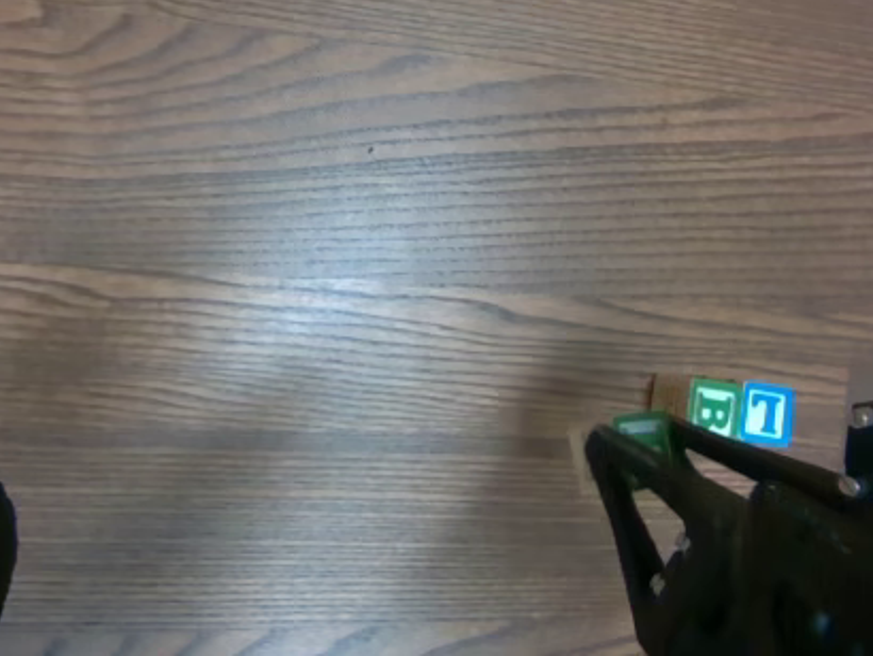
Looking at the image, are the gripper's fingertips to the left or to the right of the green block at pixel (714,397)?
left
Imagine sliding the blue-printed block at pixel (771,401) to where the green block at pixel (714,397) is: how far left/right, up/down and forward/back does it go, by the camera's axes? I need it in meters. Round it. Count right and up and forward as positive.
(-0.03, +0.00, -0.01)
